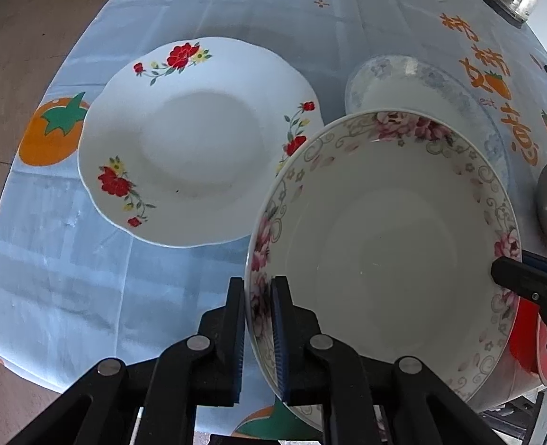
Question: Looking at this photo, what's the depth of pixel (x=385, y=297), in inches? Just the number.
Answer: 5.9

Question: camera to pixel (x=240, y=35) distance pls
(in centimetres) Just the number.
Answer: 25.2

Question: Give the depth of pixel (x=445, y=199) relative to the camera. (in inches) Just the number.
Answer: 6.2

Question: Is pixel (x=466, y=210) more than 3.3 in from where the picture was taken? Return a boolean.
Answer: true

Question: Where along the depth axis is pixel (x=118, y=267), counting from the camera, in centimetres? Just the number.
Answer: 18.1

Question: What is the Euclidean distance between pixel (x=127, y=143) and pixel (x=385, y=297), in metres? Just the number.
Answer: 0.207

